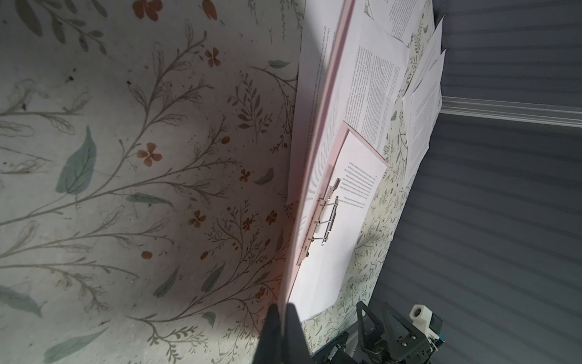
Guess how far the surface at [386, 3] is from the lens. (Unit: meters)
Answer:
0.324 meters
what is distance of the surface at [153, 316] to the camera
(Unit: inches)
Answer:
7.1 inches
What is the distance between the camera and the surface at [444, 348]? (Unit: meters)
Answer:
0.717 meters
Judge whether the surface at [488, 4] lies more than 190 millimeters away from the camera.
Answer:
Yes
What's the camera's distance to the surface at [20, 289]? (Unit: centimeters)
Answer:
11.5 centimeters
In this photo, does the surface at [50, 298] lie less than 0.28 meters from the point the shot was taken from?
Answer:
Yes
